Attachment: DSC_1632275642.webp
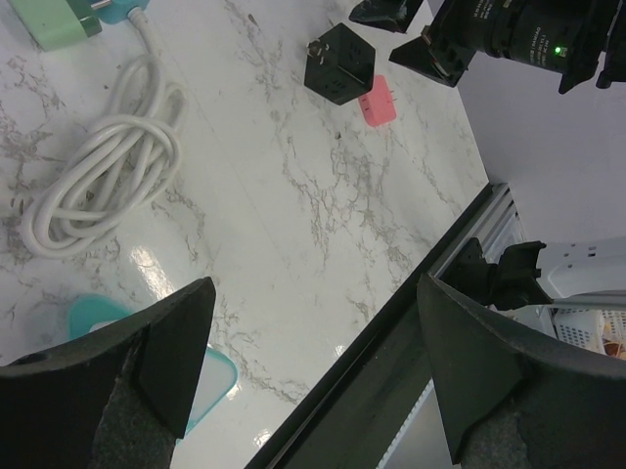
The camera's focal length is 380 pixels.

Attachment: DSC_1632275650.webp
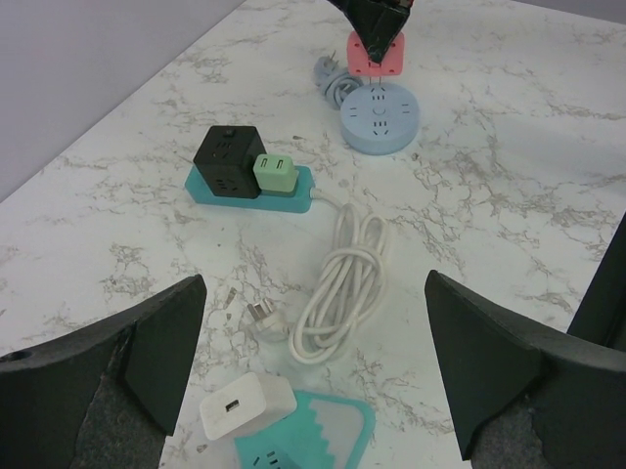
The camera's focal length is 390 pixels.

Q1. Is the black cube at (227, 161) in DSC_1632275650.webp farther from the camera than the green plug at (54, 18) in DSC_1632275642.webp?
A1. Yes.

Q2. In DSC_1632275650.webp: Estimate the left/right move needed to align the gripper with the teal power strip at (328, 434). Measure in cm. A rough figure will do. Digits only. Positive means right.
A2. 1

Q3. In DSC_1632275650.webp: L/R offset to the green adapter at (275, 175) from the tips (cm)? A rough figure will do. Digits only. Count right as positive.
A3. -4

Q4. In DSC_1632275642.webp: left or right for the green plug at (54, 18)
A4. left

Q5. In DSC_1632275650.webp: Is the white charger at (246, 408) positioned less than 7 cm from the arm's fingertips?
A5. No.

